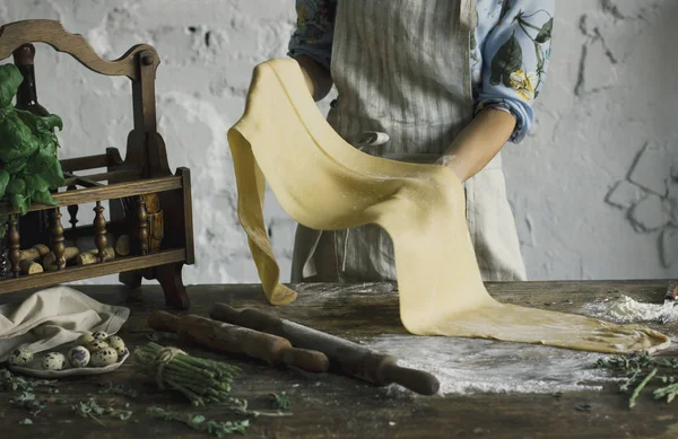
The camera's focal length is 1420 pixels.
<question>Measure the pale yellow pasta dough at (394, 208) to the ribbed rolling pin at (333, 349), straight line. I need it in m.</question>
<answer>Close to 0.33 m.</answer>
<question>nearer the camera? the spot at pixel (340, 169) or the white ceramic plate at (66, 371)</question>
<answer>The white ceramic plate at (66, 371), it seems.</answer>
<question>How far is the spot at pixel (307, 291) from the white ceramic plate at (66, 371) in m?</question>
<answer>~0.59 m</answer>
